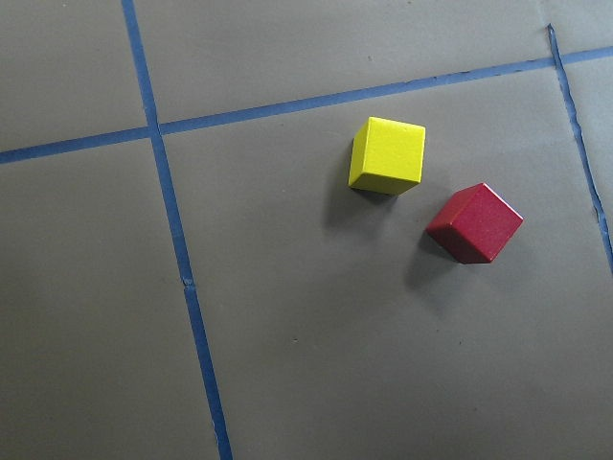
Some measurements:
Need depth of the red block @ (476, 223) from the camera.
36.6 centimetres
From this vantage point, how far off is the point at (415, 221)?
41.1 centimetres
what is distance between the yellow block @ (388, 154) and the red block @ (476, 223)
9.2 centimetres
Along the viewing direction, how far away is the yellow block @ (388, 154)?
36.1 centimetres
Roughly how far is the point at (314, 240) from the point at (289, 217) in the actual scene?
3.0 centimetres
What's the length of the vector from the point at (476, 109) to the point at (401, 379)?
26.4 centimetres
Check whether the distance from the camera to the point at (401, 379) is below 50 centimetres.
yes
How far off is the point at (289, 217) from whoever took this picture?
39.3 centimetres
